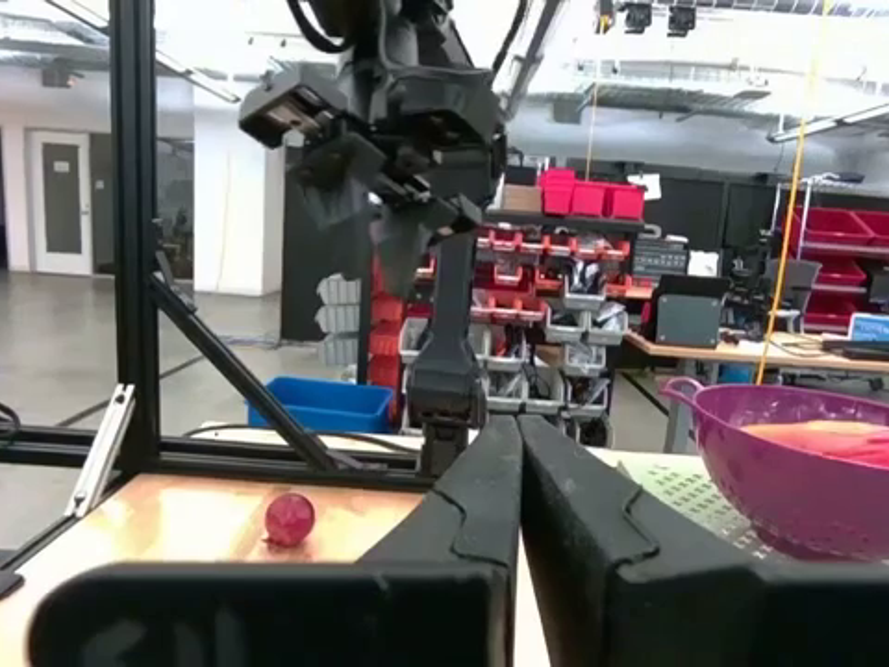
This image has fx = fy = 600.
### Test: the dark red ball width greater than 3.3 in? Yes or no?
No.

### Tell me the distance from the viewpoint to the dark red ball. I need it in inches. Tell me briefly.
Seen from the camera, the dark red ball lies at a depth of 22.3 in.

